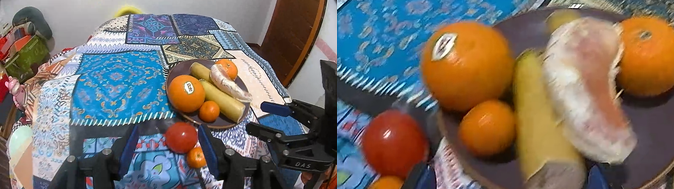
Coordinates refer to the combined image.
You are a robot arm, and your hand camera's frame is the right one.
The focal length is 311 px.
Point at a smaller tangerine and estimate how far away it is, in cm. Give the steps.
Position in the image: (488, 126)
Edge pixels: (465, 146), (514, 111)
Apparent size = sqrt((514 - 465)**2 + (146 - 111)**2) = 60 px
Physical size ~ 3.7 cm
Distance from the camera = focal length * physical size / apparent size = 311 * 3.7 / 60 = 19.2 cm
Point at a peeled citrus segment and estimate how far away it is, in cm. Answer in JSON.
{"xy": [587, 88], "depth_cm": 16.6}
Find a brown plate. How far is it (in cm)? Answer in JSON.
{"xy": [663, 121], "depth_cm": 20.3}
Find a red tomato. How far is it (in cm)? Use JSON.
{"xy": [395, 144], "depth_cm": 19.2}
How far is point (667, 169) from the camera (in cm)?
16.9
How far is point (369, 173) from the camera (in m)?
0.218
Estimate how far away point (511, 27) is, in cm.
28.3
